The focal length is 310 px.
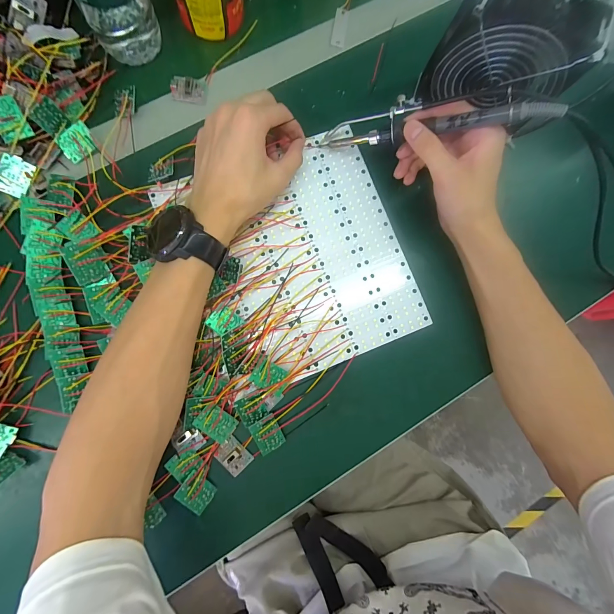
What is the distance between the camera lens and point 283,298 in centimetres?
32.6

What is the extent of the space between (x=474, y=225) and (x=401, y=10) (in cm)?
28.7

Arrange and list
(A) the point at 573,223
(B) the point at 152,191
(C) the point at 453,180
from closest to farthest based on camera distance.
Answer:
(C) the point at 453,180 → (B) the point at 152,191 → (A) the point at 573,223

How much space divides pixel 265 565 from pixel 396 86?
623 mm

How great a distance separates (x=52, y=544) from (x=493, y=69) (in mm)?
528

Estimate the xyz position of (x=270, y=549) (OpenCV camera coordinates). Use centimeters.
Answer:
(-5.0, 33.1, 42.7)

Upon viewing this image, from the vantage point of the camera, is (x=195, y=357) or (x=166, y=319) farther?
(x=195, y=357)

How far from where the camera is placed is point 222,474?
12.26 inches

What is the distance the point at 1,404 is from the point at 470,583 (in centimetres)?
54.8

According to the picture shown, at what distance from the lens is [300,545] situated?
418 mm

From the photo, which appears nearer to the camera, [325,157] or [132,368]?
[132,368]

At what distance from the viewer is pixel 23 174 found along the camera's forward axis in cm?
30.5

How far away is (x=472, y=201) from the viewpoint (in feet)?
0.953

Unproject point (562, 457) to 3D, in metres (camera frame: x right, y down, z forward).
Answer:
(0.244, 0.144, 0.300)

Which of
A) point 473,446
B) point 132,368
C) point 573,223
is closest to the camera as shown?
point 132,368

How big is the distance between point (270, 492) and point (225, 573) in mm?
274

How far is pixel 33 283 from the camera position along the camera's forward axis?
29.0 centimetres

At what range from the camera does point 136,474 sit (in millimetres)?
239

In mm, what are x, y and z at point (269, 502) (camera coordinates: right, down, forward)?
(-37, 196, 314)

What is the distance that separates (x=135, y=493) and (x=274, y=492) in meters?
0.132

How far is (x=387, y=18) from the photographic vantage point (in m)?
0.372

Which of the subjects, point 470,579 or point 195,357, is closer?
point 195,357

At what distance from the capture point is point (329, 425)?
32.6cm
